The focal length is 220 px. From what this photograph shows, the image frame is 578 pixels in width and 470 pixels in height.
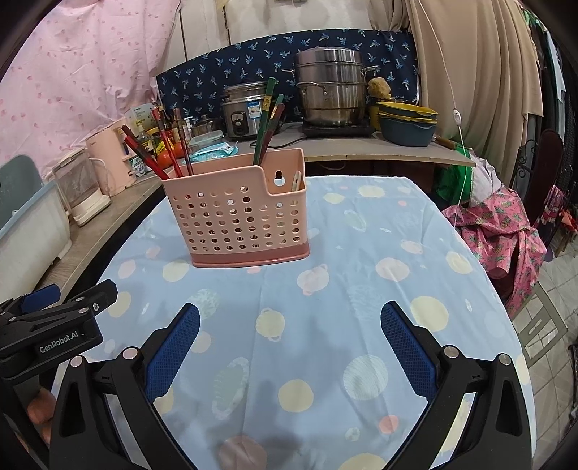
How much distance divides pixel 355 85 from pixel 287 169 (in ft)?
2.09

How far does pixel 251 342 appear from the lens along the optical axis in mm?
228

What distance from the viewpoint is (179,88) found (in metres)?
0.94

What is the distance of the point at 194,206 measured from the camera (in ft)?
0.87

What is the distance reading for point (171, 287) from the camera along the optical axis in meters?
0.30

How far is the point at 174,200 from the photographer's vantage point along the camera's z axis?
0.26m

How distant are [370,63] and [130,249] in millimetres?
1260

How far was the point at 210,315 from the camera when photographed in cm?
25.9

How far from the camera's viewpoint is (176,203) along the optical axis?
26.5 centimetres

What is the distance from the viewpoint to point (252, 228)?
0.964 feet

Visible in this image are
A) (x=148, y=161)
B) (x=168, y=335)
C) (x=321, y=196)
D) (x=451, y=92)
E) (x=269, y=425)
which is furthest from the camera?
(x=451, y=92)

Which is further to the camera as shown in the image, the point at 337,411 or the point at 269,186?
the point at 269,186

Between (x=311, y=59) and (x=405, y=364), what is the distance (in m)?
0.89

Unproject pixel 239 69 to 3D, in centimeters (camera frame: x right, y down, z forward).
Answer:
(-26.6, -90.2, 88.2)

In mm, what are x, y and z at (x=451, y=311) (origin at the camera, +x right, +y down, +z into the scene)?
(200, 85, 218)

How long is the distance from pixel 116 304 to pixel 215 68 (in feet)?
3.94

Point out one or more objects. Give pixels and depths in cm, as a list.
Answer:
- pink holder [238,220]: 28.5 cm
- rice cooker [242,112]: 79.3 cm
- steel steamer pot [331,86]: 64.4 cm

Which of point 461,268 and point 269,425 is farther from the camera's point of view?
point 461,268
